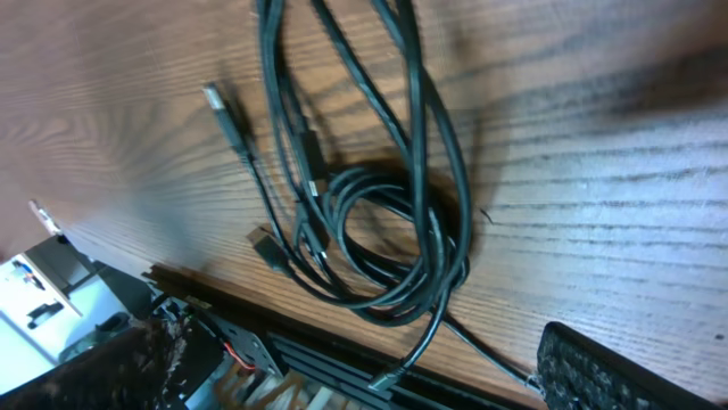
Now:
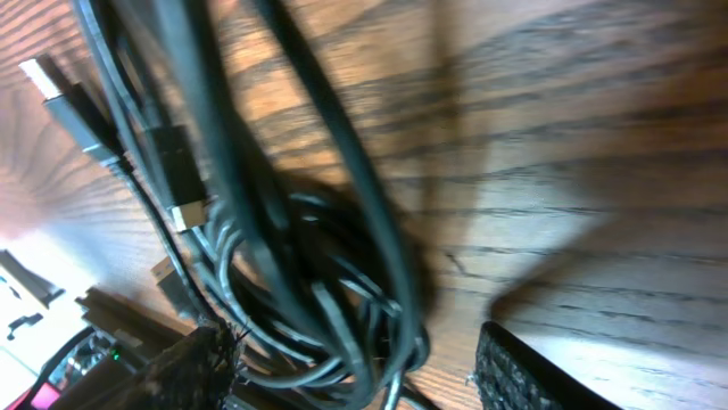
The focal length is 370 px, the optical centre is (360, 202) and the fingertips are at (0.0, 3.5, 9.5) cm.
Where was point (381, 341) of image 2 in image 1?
[451, 256]
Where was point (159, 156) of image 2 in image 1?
[303, 149]
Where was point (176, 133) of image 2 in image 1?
[313, 135]
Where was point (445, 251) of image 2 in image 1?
[480, 208]
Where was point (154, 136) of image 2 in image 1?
[301, 137]
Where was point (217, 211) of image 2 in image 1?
[337, 182]
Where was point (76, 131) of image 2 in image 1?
[229, 132]
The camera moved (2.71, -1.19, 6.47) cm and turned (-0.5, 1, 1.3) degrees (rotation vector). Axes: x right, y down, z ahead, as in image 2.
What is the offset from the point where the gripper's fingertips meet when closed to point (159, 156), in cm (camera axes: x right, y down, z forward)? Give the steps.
Match in image 1: (303, 149)
Lens distortion: small
Corrected for the turn = (303, 149) rotated by (0.5, -1, -1.3) degrees = (295, 147)
Parallax in x = 295 - 159 = 136 px
Pixels from centre = 295 - 360 = -65 px
Depth = (focal length × move right - pixels from centre × move ahead) / parallax = (370 × 2.71 - (-65) × 6.47) / 136 = (1002.7 - (-420.55)) / 136 = 1423.25 / 136 = 10.5 cm
Right of the camera = (x - centre x) × depth / focal length = (159 - 360) × 10.5 / 370 = -5.7 cm
Down from the camera = (y - centre y) × depth / focal length = (156 - 202) × 10.5 / 370 = -1.3 cm
From the fingertips = (right, down, depth) - fingertips = (-5.7, -1.3, 10.5) - (0.0, 3.5, 9.5) = (-5.7, -4.8, 1.0) cm
If I closed now, would that point be between the fingertips? no
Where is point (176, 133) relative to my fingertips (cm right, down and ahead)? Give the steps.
Match in image 1: (313, 135)
Lens distortion: small
Corrected for the turn = (313, 135) rotated by (0.5, -1, -1.3) degrees = (305, 133)
Parallax in x = 305 - 176 = 129 px
Pixels from centre = 305 - 360 = -55 px
Depth = (focal length × move right - pixels from centre × move ahead) / parallax = (370 × 2.71 - (-55) × 6.47) / 129 = (1002.7 - (-355.85)) / 129 = 1358.55 / 129 = 10.5 cm
Right of the camera = (x - centre x) × depth / focal length = (176 - 360) × 10.5 / 370 = -5.2 cm
Down from the camera = (y - centre y) × depth / focal length = (133 - 202) × 10.5 / 370 = -2.0 cm
From the fingertips = (right, down, depth) - fingertips = (-5.2, -2.0, 10.5) - (0.0, 3.5, 9.5) = (-5.2, -5.5, 1.0) cm
If I closed now, would that point be between the fingertips? no
